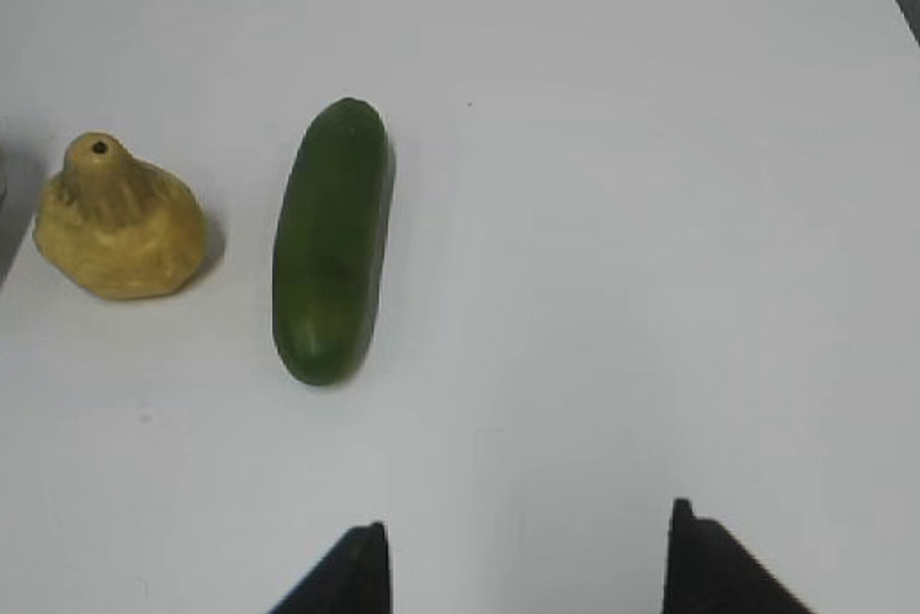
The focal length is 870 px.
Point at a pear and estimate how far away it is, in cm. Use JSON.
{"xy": [118, 221], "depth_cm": 39.0}
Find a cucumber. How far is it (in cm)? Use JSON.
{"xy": [330, 241], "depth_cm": 40.9}
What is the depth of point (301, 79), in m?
0.535
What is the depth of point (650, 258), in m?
0.456
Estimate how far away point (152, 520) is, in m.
0.368
